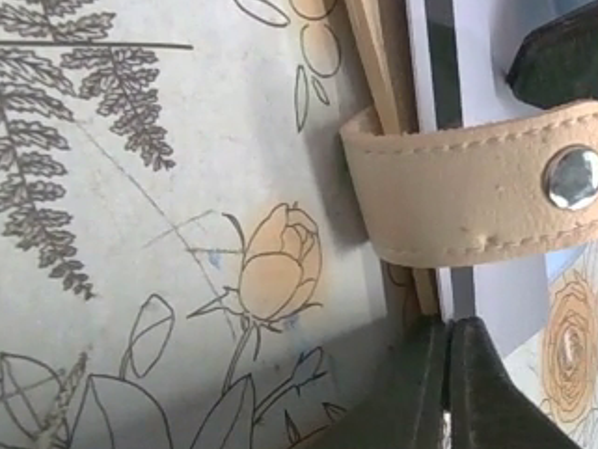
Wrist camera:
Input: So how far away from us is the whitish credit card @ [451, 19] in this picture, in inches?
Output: about 6 inches
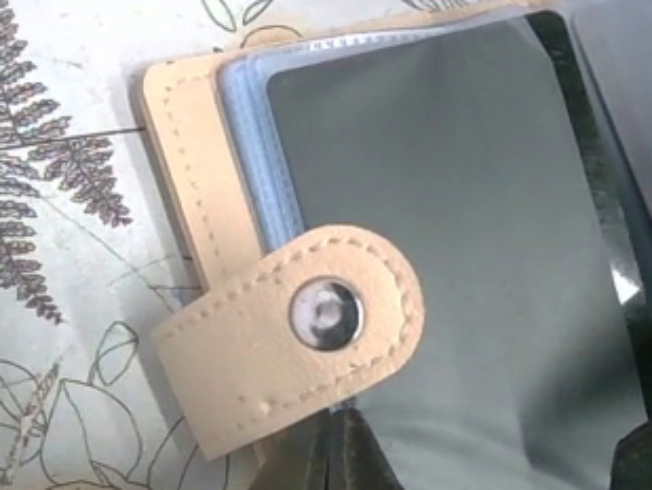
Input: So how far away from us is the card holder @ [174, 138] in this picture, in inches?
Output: about 6 inches
